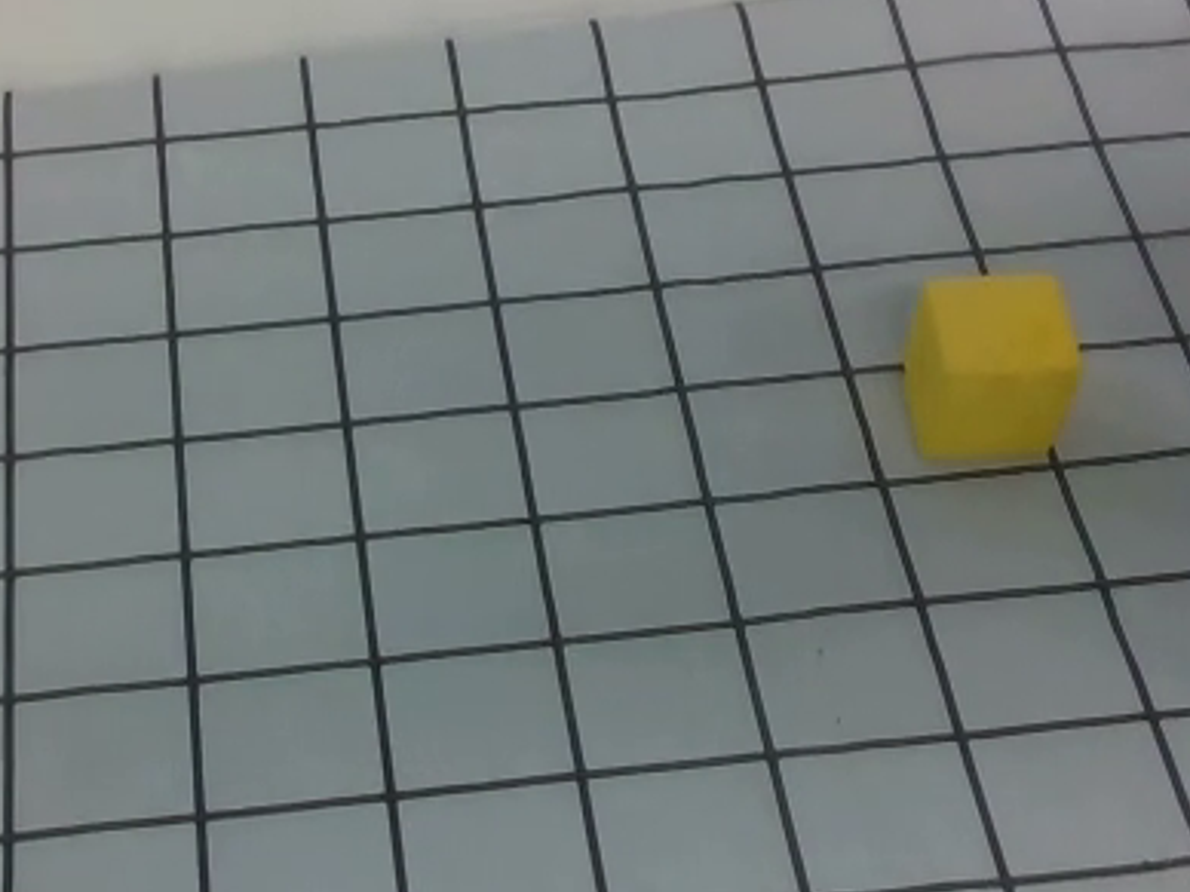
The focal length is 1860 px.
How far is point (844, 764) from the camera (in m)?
0.509
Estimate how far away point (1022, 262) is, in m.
0.613
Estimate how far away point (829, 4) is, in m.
0.690
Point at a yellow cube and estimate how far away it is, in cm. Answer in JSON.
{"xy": [995, 363], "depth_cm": 54.3}
